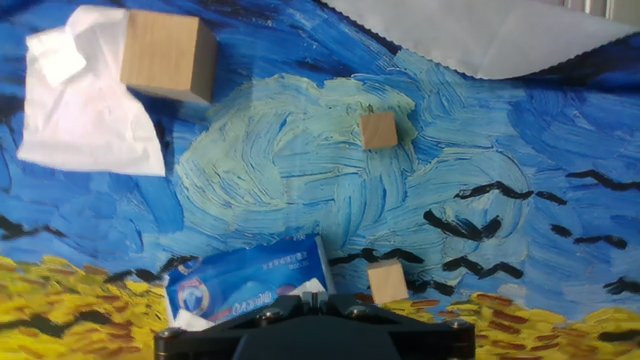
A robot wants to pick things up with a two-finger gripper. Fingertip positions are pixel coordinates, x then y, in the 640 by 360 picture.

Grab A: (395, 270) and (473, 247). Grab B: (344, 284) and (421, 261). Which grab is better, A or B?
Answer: B

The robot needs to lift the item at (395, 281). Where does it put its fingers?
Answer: [[357, 284], [412, 271]]

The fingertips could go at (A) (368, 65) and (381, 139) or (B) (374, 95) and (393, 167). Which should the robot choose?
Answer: B

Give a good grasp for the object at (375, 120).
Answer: [[348, 136], [404, 128]]

